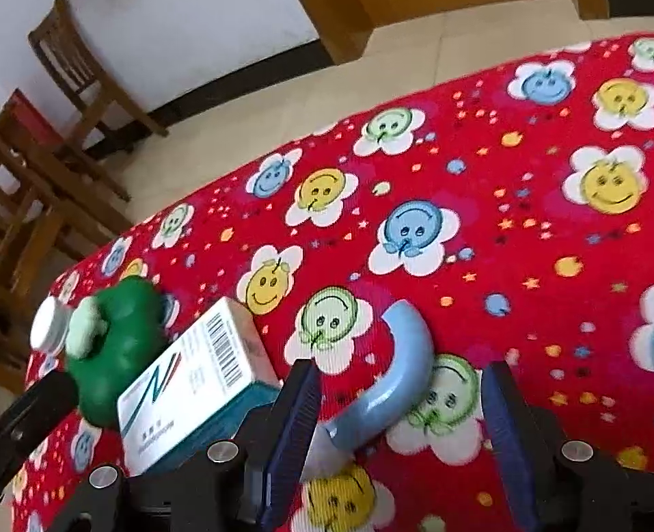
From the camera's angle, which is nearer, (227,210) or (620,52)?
(620,52)

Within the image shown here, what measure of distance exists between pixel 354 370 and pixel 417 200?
0.080 metres

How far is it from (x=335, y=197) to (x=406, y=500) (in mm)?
143

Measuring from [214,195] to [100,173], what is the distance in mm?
1676

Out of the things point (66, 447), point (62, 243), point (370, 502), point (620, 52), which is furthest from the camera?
point (62, 243)

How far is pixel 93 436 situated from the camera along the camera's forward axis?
226 mm

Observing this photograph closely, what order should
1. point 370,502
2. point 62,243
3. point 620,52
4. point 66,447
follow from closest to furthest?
1. point 370,502
2. point 620,52
3. point 66,447
4. point 62,243

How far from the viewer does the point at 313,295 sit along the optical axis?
7.34 inches

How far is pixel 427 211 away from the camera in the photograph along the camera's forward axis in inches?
7.04

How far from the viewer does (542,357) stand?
12.4 cm

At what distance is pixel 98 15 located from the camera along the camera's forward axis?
139.1cm

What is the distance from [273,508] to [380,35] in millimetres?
1647

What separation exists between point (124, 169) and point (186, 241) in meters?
2.049

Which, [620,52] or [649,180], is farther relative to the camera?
[620,52]

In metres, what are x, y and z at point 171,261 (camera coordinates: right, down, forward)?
(-0.101, -0.003, 0.260)

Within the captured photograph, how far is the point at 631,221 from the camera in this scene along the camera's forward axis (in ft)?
0.421

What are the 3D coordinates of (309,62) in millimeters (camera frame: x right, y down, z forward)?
(-89, -764, 1474)

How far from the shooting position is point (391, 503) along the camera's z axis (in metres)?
0.125

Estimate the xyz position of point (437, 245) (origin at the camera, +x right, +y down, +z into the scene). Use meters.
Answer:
(0.045, -0.008, 0.168)

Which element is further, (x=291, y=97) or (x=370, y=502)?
(x=291, y=97)

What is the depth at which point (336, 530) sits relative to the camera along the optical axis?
0.423 feet

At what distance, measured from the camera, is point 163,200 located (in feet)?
5.146

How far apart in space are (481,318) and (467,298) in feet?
0.034
